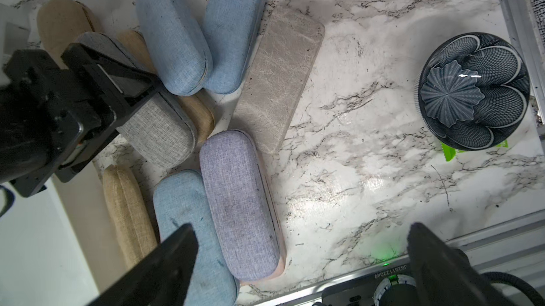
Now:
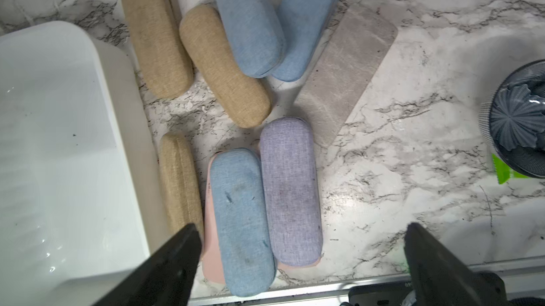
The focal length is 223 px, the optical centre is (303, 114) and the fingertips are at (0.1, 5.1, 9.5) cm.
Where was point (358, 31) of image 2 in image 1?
[285, 33]
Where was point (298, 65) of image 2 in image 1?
[231, 76]
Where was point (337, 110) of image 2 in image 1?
[276, 115]
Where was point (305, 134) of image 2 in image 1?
[243, 145]
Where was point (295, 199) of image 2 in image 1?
[241, 213]
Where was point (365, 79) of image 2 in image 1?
[299, 80]
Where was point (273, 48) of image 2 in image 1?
[195, 63]
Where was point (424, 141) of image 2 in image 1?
[372, 131]
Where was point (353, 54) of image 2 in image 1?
[284, 57]
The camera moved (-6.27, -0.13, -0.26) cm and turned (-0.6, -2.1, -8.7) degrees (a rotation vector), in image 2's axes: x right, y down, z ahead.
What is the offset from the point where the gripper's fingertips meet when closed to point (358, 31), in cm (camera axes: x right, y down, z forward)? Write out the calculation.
Match in image 1: (285, 33)
Lens distortion: small
Corrected for the turn = (285, 33) rotated by (0.6, 2.1, 8.7) degrees = (306, 29)
Parallax in x = 306 − 358 = -52 px
Pixels from centre = 306 − 303 = 3 px
Depth = (focal length × move right − pixels from centre × move ahead) ÷ parallax = (223 × (-6.27) − 3 × (-0.26)) ÷ (-52) = (-1398.21 − (-0.78)) ÷ (-52) = -1397.43 ÷ (-52) = 26.9 cm
Right of the camera ≈ 6.7 cm
Down from the camera ≈ -9.4 cm
Offset = (right, down, depth) − fingertips = (6.7, -9.4, 26.9) − (0.1, 5.1, 9.5) = (6.6, -14.5, 17.4) cm
Would the fingertips close on that exact spot? no
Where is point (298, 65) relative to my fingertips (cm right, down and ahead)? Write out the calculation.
Match in image 1: (231, 76)
Lens distortion: small
Corrected for the turn = (231, 76) rotated by (0.6, 2.1, 8.7) degrees = (246, 64)
Parallax in x = 246 − 298 = -52 px
Pixels from centre = 246 − 303 = -57 px
Depth = (focal length × move right − pixels from centre × move ahead) ÷ parallax = (223 × (-6.27) − (-57) × (-0.26)) ÷ (-52) = (-1398.21 − 14.82) ÷ (-52) = -1413.03 ÷ (-52) = 27.2 cm
Right of the camera ≈ -0.6 cm
Down from the camera ≈ -5.6 cm
Offset = (right, down, depth) − fingertips = (-0.6, -5.6, 27.2) − (0.1, 5.1, 9.5) = (-0.7, -10.7, 17.7) cm
Would the fingertips close on that exact spot? no
